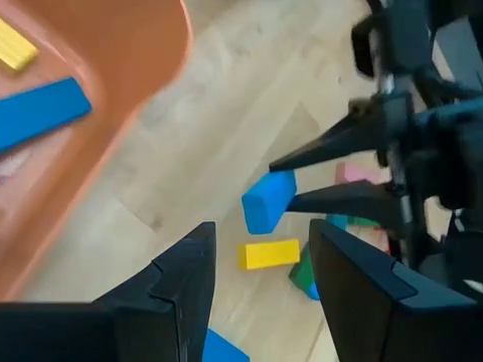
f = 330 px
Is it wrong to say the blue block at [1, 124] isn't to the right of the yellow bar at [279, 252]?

no

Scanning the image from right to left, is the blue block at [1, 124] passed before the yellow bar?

no

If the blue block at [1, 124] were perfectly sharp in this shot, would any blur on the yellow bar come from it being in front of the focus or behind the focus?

behind the focus

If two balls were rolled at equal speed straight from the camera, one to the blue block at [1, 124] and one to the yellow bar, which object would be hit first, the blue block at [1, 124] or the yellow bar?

the blue block

